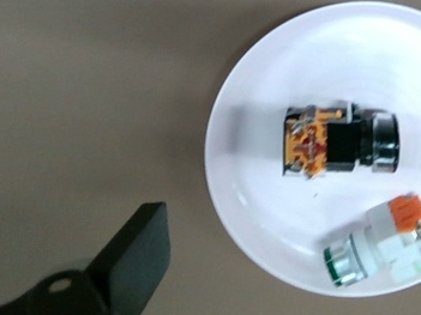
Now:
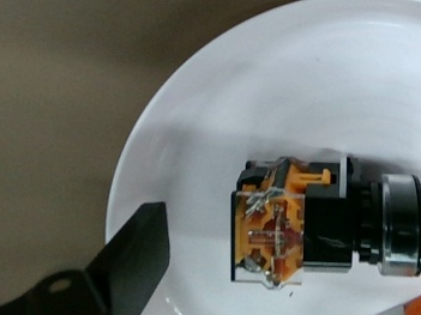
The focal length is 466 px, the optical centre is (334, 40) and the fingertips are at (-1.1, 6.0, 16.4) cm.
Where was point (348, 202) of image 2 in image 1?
[353, 127]
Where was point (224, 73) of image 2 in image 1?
[274, 53]
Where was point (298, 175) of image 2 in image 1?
[321, 114]
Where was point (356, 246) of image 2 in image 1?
[358, 154]
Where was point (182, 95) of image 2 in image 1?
[248, 66]
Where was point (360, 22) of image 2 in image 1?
[359, 19]
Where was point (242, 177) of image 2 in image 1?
[288, 114]
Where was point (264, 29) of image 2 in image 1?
[299, 25]
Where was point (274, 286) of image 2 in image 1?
[308, 179]
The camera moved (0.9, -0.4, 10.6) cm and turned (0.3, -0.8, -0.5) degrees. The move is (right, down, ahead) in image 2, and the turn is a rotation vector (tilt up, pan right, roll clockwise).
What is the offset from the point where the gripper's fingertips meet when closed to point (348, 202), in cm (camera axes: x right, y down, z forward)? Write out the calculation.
Same point in image 1: (353, 127)
Lens distortion: small
Without the rotation = (353, 127) rotated by (-0.3, 0.8, 0.5) degrees = (359, 130)
Shift in y = 130 - 202 = -72 px
Pixels from centre = 130 - 40 = 90 px
Depth = (focal length * move down - pixels from centre * move ahead) / shift = (466 * (-0.4) - 90 * 10.6) / (-72) = (-186.4 - 954) / (-72) = -1140.4 / (-72) = 15.8 cm
Right of the camera = (x - centre x) * depth / focal length = (348 - 334) * 15.8 / 466 = 0.5 cm
Down from the camera = (y - centre y) * depth / focal length = (202 - 40) * 15.8 / 466 = 5.5 cm
From the fingertips = (right, down, depth) - fingertips = (0.5, 5.5, 15.8) - (-1.1, 6.0, 16.4) = (1.6, -0.5, -0.6) cm
Between the fingers? yes
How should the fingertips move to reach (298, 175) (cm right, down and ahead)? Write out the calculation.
Same point in image 1: (321, 114)
Lens distortion: small
Without the rotation = (321, 114) rotated by (-0.3, 0.8, 0.5) degrees = (327, 116)
Shift in y = 116 - 175 = -59 px
Pixels from centre = 116 - 40 = 76 px
Depth = (focal length * move down - pixels from centre * move ahead) / shift = (466 * (-0.4) - 76 * 10.6) / (-59) = (-186.4 - 805.6) / (-59) = -992 / (-59) = 16.8 cm
Right of the camera = (x - centre x) * depth / focal length = (298 - 334) * 16.8 / 466 = -1.3 cm
Down from the camera = (y - centre y) * depth / focal length = (175 - 40) * 16.8 / 466 = 4.9 cm
From the fingertips = (right, down, depth) - fingertips = (-1.3, 4.9, 16.8) - (-1.1, 6.0, 16.4) = (-0.2, -1.1, 0.4) cm
Between the fingers? maybe
